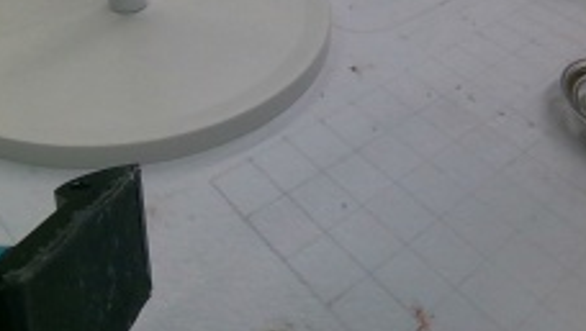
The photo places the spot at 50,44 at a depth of 267 millimetres.
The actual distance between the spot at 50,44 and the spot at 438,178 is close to 189 millimetres.
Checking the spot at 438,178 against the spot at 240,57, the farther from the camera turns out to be the spot at 240,57.
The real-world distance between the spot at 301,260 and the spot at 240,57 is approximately 110 millimetres.
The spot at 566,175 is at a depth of 233 millimetres.
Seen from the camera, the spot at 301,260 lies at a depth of 200 millimetres.
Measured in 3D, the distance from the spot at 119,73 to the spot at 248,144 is 69 millimetres.
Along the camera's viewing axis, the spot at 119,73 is 254 millimetres out.
